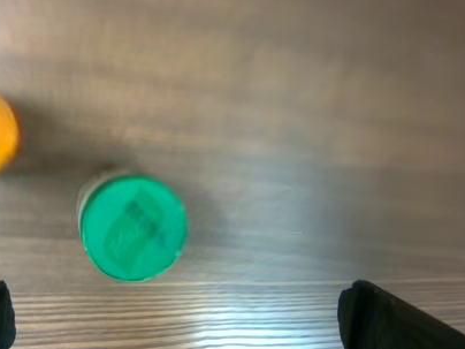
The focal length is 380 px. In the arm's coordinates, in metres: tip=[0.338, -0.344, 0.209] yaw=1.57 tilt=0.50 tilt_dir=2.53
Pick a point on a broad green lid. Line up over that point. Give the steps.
Broad green lid: at (132, 224)
Spot straight below the gripper: (113, 214)
Gap right in the picture: about 0.012 m
Gap up in the picture: about -0.007 m
Picture right, in the arm's axes = (cos(yaw), sin(yaw)) = (cos(1.57), sin(1.57)) = (0.001, 1.000)
Picture up, in the arm's axes = (-sin(yaw), cos(yaw)) = (-1.000, 0.001)
Move = gap right * picture right + gap up * picture up = 0.012 * (0.001, 1.000) + (-0.007) * (-1.000, 0.001) = (0.007, 0.012) m
New position = tip + move = (0.338, -0.344) + (0.007, 0.012) = (0.345, -0.332) m
Distance to move = sqrt(0.007^2 + 0.012^2) = 0.014 m
Lined up to begin with (within 0.02 m)? 0.014 < 0.02, so yes
